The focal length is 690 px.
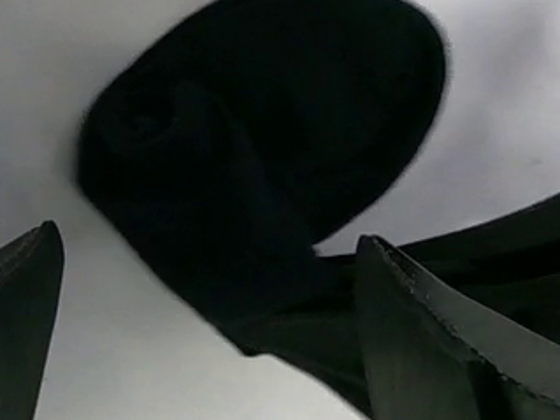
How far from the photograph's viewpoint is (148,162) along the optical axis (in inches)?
6.50

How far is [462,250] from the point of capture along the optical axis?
186 mm

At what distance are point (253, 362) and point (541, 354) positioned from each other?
0.563 ft

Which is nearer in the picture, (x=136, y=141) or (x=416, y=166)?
(x=136, y=141)

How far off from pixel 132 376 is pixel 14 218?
0.07 m

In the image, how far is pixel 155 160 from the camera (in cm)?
16.5

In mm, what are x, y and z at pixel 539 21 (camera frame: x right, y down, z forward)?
(92, -67, 245)

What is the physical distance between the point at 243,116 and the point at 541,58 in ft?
0.44

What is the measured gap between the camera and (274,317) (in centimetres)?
19.6

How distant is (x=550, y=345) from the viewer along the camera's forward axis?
0.09 metres

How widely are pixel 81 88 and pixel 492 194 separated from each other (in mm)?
183

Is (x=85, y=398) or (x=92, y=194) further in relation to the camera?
(x=85, y=398)

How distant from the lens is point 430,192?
0.26 metres

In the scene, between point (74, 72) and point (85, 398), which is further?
point (85, 398)

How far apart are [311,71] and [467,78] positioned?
0.08 metres

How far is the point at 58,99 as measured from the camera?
0.16 m

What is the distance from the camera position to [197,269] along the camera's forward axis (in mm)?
185

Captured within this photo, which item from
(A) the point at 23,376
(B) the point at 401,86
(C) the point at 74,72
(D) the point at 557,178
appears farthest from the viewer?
(D) the point at 557,178

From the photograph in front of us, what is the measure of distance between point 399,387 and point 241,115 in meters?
0.09

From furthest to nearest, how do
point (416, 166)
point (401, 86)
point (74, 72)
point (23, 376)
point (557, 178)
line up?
1. point (557, 178)
2. point (416, 166)
3. point (401, 86)
4. point (74, 72)
5. point (23, 376)

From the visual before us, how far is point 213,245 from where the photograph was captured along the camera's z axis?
18.1 centimetres

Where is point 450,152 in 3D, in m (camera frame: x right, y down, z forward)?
(0.062, -0.021, 0.254)

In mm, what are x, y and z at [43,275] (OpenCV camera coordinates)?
(-46, 13, 131)
